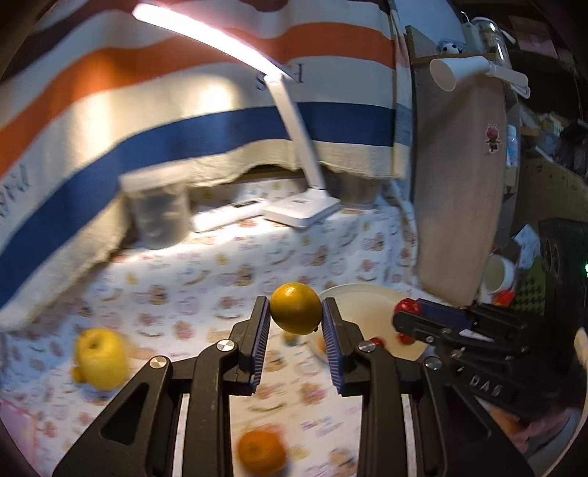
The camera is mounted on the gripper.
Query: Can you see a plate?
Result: Yes
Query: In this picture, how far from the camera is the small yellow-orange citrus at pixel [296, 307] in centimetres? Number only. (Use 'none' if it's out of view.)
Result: 10.9
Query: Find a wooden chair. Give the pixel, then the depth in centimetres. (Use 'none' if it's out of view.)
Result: none
